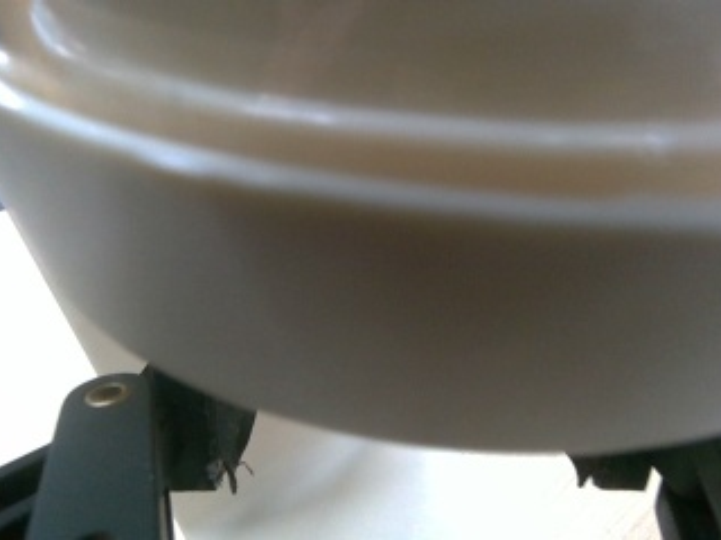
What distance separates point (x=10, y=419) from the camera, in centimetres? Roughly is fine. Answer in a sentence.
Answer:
The range from the camera to point (x=10, y=419) is 24 cm.
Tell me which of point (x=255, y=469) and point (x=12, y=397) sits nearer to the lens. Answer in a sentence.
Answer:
Of point (x=12, y=397) and point (x=255, y=469), the one nearer the lens is point (x=255, y=469).
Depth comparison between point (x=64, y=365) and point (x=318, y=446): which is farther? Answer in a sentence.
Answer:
Seen from the camera, of point (x=64, y=365) and point (x=318, y=446) the further one is point (x=64, y=365).
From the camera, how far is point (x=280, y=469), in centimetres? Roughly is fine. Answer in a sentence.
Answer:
The distance between the camera and point (x=280, y=469) comes out to 19 cm.
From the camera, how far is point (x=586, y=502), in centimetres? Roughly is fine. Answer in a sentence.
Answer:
Relative to the camera, point (x=586, y=502) sits at a depth of 19 cm.
